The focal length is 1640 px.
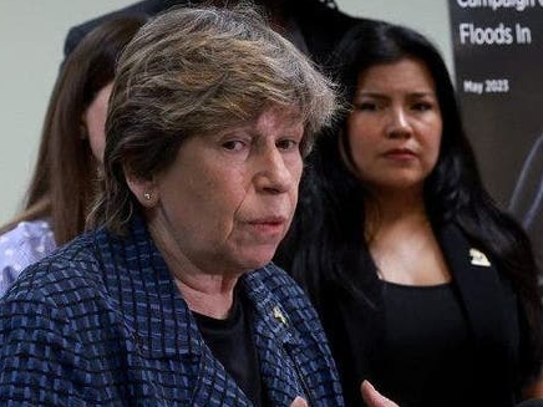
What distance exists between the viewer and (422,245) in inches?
104

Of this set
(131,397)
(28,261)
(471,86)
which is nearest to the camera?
(131,397)

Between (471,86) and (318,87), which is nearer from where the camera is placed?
(318,87)

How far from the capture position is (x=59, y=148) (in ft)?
7.97

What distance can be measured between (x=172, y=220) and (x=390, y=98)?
1087mm

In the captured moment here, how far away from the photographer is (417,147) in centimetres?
264

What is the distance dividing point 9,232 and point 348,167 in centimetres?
58

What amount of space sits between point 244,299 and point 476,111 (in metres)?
1.13

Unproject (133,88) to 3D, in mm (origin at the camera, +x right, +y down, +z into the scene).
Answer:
(-136, -113, 1623)

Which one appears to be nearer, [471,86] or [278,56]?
[278,56]

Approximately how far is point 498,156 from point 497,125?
2.2 inches

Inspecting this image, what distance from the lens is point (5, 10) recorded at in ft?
16.4

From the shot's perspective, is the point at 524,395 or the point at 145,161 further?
the point at 524,395

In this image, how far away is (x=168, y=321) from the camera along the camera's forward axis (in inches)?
61.5

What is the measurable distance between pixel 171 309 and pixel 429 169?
45.7 inches

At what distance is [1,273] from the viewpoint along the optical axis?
2309 millimetres

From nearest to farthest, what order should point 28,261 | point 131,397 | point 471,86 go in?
point 131,397
point 28,261
point 471,86

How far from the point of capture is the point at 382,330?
2.49 meters

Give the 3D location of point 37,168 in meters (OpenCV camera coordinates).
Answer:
(-0.36, -0.05, 2.51)

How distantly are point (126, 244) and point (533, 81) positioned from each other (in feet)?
4.50

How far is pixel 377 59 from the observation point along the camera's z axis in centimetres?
267

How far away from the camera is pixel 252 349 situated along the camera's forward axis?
5.52 feet

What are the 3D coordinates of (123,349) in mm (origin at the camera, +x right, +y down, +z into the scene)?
(-136, 134, 1515)
